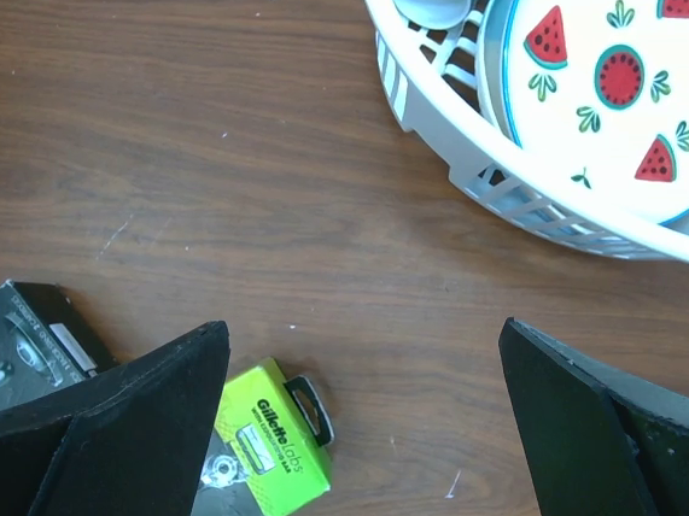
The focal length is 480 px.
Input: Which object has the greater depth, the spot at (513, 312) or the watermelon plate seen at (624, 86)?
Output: spot at (513, 312)
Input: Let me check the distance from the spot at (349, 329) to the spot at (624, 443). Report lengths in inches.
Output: 12.2
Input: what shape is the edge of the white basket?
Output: the basket's edge is curved and rounded.
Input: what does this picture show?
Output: it shows a gripper's view of a wood-grain surface with a plate in a white basket and a couple of packages.
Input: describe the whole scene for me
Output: a brown wood-grain surface has a white slatted basket at the top right, holding a plate with a watermelon design. at the lower left there's a bright green and black gillette labs package and another dark package. two dark gripper fingers reach in from the bottom corners.
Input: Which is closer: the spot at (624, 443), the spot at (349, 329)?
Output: spot at (624, 443)
